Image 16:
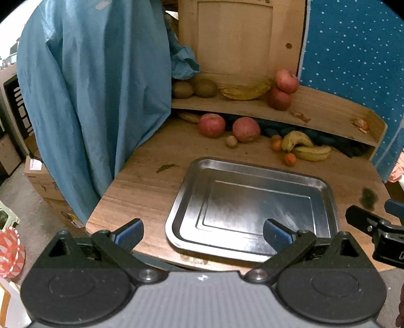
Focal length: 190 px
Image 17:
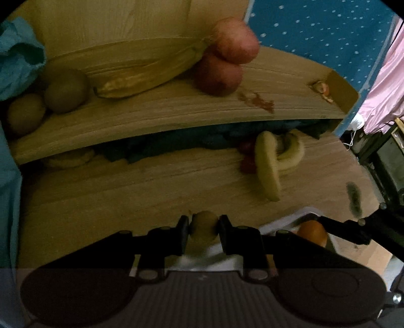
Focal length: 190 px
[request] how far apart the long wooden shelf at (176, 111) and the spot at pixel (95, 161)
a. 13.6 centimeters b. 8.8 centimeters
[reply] a.
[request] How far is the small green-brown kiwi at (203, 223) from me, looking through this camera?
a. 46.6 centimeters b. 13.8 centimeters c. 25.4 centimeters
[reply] b.
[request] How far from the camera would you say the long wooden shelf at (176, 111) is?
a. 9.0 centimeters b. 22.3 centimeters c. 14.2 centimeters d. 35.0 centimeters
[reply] b.
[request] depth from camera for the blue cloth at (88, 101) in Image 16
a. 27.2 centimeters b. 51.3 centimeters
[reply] a.
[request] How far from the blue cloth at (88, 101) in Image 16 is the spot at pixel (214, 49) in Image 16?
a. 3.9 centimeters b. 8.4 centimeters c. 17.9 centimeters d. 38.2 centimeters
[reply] d.
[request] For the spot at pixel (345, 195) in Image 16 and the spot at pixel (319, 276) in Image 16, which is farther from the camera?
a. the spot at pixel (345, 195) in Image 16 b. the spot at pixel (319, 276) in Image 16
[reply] a.
